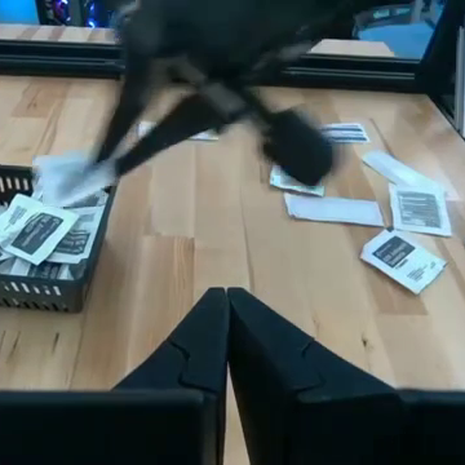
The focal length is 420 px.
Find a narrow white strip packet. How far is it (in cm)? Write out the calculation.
Position in the image: (318, 208)
Edge pixels: (286, 205), (381, 214)
Apparent size = √((381 − 286)² + (214 − 205)²) = 95 px
Physical size ≈ 8.9 cm
Depth = focal length × physical size / apparent size = 420 × 8.9 / 95 = 39.3 cm
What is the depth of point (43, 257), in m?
0.296
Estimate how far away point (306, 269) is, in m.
0.341
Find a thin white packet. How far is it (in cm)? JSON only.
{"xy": [395, 256], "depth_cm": 35.0}
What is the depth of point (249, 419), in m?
0.084
